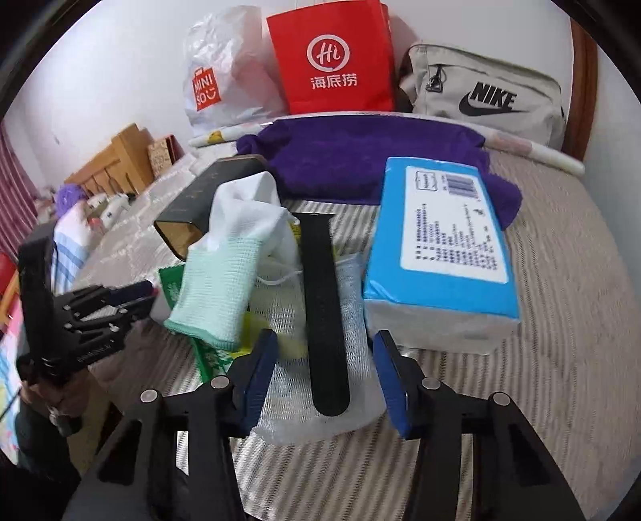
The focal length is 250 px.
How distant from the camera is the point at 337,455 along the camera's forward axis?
12.2 cm

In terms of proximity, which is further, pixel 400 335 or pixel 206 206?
pixel 206 206

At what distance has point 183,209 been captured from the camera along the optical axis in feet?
0.65

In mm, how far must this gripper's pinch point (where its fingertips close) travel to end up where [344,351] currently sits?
12

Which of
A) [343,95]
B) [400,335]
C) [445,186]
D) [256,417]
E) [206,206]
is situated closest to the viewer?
[256,417]

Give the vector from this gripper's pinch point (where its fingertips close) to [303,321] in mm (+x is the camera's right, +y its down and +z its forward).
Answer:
(-14, -9, 10)

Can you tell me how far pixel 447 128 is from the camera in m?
0.31

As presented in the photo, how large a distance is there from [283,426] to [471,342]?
0.395 ft

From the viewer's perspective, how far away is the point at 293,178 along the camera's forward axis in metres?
0.26

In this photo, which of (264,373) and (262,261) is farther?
(262,261)

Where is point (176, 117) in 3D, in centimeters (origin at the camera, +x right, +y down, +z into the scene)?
(-53.5, -55.6, 63.3)

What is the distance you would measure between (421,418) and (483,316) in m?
0.07

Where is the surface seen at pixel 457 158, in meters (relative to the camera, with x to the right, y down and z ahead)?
(0.176, -0.154, 0.272)

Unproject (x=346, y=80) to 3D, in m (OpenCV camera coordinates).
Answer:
(0.041, -0.381, 0.379)

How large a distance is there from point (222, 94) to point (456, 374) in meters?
0.60

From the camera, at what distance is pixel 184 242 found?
0.21m

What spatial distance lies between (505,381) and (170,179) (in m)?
0.63

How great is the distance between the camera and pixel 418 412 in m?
0.07

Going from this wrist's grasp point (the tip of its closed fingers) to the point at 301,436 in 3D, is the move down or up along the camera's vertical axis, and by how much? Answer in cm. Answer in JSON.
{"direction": "down", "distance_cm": 5.1}

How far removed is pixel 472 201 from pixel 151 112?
106.8 centimetres

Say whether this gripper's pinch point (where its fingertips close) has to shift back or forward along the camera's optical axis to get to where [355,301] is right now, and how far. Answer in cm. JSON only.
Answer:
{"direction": "forward", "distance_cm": 2.0}

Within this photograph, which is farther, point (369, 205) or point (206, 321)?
point (369, 205)

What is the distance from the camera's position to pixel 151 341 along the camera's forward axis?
0.19m

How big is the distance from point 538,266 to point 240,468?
1.004 ft

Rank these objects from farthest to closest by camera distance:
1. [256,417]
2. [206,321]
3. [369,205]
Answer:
[369,205]
[206,321]
[256,417]

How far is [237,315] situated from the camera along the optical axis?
4.49 inches

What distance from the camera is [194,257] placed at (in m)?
0.15
